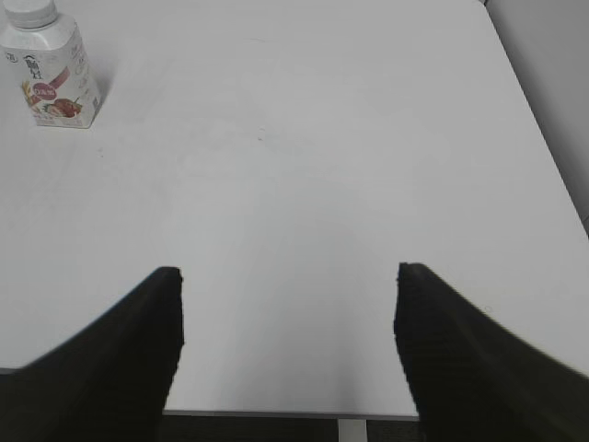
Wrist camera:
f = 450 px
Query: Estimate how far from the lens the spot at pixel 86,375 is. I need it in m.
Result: 0.072 metres
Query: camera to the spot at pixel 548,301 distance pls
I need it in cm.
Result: 39.6 centimetres
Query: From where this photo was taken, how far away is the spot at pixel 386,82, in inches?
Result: 22.2 inches
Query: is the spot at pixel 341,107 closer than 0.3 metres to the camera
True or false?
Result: false
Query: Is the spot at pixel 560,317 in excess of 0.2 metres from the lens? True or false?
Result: true
